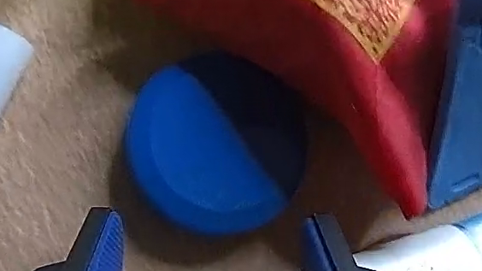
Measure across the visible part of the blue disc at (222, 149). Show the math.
Actual size: about 4.8 cm
Endpoints: (136, 97), (295, 193)
Apparent size = sqrt((295 - 136)^2 + (193 - 97)^2) = 186 px
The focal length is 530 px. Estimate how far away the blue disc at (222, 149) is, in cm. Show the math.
Depth = focal length * actual size / apparent size = 530 * 4.8 / 186 = 13.7 cm
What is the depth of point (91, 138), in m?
0.140
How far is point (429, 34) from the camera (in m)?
0.128
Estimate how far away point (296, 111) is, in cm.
14.2
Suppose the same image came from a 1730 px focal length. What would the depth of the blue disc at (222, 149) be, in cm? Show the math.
Depth = focal length * actual size / apparent size = 1730 * 4.8 / 186 = 44.6 cm
